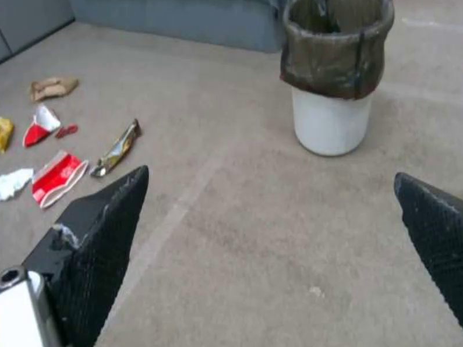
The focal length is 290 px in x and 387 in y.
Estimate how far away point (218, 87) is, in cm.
107.4
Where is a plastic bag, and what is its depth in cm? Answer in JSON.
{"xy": [321, 37], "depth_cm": 59.0}
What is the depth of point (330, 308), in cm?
52.7
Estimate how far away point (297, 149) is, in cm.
80.4
